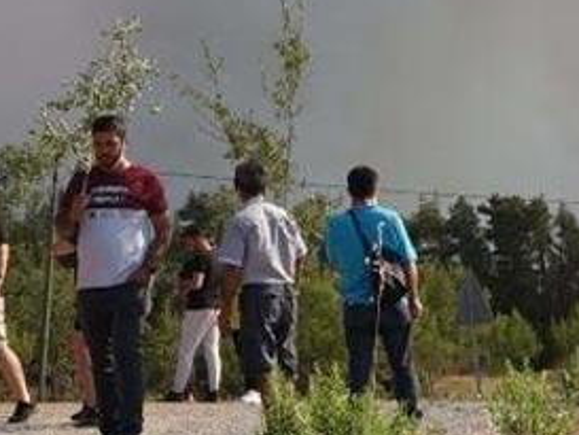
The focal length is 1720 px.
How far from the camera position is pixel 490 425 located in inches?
451

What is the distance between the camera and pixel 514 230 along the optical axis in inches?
3105

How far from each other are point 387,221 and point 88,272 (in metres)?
1.97

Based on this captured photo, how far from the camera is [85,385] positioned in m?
12.0

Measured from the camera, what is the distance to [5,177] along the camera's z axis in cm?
2079

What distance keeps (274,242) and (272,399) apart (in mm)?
3429

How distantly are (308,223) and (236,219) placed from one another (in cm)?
1179

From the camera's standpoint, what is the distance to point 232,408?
1378 cm

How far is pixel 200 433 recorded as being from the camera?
11095mm

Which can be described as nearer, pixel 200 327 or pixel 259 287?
pixel 259 287

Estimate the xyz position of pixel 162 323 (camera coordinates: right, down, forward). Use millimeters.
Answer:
(-2822, 2353, 38245)

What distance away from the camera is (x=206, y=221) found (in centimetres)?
2369

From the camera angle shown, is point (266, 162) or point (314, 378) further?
point (266, 162)

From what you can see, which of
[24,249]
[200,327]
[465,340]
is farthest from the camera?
[465,340]

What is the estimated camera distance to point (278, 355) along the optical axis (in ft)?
38.7

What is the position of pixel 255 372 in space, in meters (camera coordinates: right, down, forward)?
(-0.21, 0.96, 10.66)

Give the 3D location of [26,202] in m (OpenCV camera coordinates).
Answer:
(-3.23, -0.18, 21.18)

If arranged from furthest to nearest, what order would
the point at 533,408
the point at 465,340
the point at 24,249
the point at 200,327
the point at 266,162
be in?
the point at 465,340, the point at 24,249, the point at 266,162, the point at 200,327, the point at 533,408

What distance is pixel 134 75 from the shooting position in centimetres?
2056

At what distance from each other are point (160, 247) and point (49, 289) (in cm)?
1042

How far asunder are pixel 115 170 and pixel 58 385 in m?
19.9

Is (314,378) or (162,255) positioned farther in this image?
(162,255)

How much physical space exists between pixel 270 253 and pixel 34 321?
21377 mm
